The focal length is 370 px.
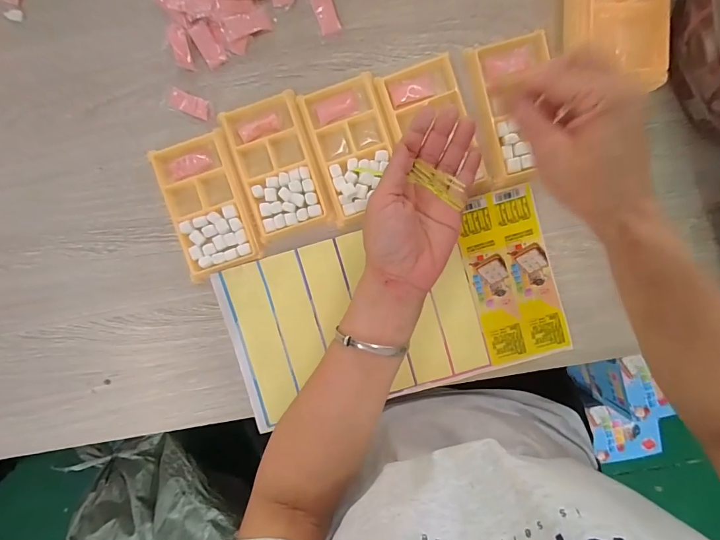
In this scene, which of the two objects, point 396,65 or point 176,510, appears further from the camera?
point 176,510

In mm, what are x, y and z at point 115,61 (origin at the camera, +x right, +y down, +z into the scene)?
(-251, -215, 382)

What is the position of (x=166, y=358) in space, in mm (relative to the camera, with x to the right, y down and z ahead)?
(-202, 92, 388)

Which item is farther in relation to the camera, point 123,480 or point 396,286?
point 123,480

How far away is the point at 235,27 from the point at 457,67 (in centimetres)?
22.5

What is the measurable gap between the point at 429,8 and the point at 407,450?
43.0cm

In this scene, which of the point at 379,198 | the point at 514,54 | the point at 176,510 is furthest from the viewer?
the point at 176,510

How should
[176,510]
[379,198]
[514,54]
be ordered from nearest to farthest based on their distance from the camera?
[379,198], [514,54], [176,510]

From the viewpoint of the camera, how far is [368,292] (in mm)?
285

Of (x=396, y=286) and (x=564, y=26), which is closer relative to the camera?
(x=396, y=286)

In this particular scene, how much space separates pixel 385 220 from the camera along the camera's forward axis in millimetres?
275

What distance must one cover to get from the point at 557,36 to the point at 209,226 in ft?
1.296

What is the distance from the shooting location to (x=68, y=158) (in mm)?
389

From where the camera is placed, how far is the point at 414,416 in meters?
0.369

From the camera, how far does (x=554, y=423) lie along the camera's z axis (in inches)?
15.91

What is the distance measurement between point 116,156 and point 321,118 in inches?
8.67

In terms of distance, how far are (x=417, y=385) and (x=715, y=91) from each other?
0.369 metres

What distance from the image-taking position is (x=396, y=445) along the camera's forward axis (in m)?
0.348

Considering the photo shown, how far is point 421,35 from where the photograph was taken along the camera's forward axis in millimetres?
371

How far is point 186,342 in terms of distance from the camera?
0.386 meters

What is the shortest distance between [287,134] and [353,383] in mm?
249

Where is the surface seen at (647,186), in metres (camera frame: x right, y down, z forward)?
(0.183, -0.053, 0.236)

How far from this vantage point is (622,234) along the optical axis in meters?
0.240
